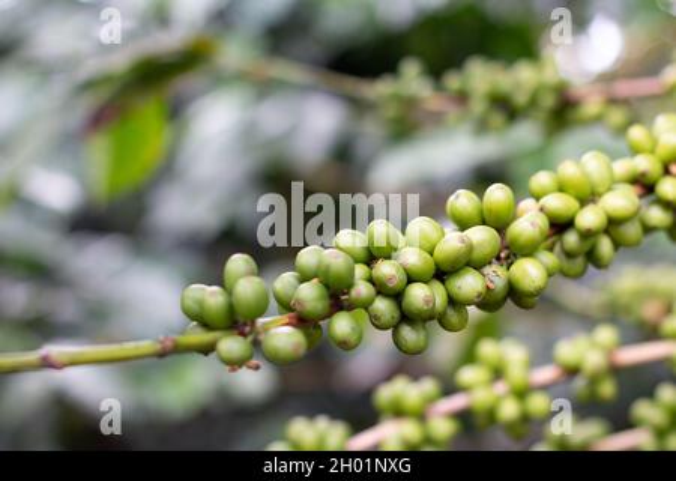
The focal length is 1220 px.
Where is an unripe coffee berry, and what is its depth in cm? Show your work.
Pixel: (284, 344)
Edges: (262, 346), (307, 343)
Apparent span = √((307 − 262)² + (346 − 343)²) = 45 px
Physical span ≈ 1.3 cm
Distance = focal length × physical span ÷ apparent span = 1220 × 1.3 ÷ 45 = 35.2 cm
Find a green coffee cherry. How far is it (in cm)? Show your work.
Pixel: (494, 287)
Edges: (490, 311), (497, 265)
Apparent span = √((497 − 490)² + (311 − 265)²) = 47 px
Physical span ≈ 1.4 cm
Distance = focal length × physical span ÷ apparent span = 1220 × 1.4 ÷ 47 = 36.3 cm
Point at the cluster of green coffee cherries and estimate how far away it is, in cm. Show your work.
Pixel: (505, 396)
Edges: (478, 343), (526, 433)
Apparent span = √((526 − 478)² + (433 − 343)²) = 102 px
Physical span ≈ 3.9 cm
Distance = focal length × physical span ÷ apparent span = 1220 × 3.9 ÷ 102 = 46.6 cm
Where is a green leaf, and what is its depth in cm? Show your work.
Pixel: (128, 149)
Edges: (95, 197), (162, 98)
Apparent span = √((162 − 95)² + (197 − 98)²) = 120 px
Physical span ≈ 6.4 cm
Distance = focal length × physical span ÷ apparent span = 1220 × 6.4 ÷ 120 = 65.1 cm
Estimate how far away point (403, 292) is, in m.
0.356
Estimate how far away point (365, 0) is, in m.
0.816
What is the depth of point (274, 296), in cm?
37.0
